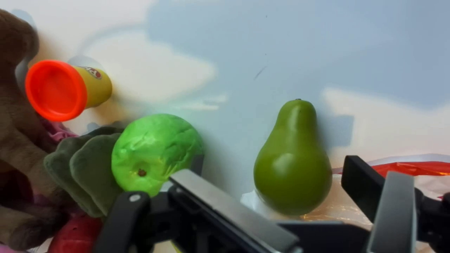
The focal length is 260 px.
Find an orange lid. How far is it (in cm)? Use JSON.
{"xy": [58, 90], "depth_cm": 22.0}
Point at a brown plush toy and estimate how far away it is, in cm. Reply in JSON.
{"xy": [16, 133], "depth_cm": 23.1}
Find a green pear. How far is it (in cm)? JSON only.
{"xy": [293, 164], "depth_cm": 19.4}
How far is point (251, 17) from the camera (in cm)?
22.9
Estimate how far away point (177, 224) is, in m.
0.11
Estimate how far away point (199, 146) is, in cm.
23.0
